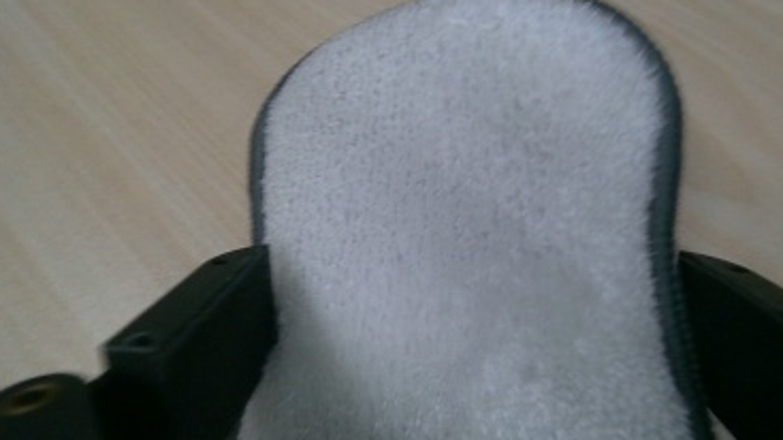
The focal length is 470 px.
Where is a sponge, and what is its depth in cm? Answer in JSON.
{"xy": [481, 368], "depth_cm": 8.5}
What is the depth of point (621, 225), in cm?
9.2
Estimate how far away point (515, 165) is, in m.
0.099
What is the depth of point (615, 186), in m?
0.095
